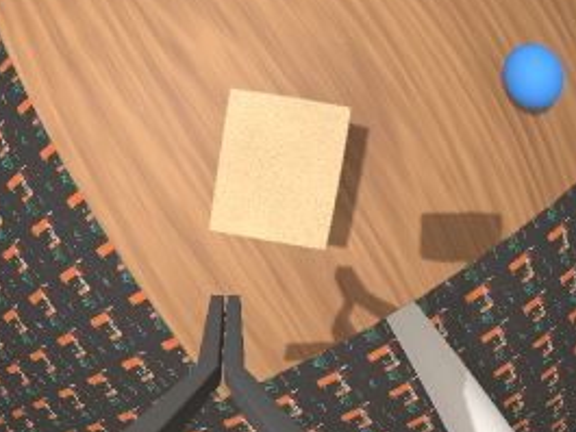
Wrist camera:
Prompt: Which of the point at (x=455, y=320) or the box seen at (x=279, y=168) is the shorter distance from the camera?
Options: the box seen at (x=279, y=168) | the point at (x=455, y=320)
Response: the box seen at (x=279, y=168)

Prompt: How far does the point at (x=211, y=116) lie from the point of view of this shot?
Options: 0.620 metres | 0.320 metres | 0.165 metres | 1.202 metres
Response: 0.320 metres

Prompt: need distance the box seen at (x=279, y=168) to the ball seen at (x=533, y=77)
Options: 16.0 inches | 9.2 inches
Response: 9.2 inches

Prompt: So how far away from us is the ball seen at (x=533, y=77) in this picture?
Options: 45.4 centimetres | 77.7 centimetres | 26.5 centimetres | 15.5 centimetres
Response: 26.5 centimetres

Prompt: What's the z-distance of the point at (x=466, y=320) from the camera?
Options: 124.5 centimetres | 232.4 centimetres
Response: 124.5 centimetres

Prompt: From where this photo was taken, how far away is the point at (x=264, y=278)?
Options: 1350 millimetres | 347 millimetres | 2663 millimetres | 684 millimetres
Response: 347 millimetres

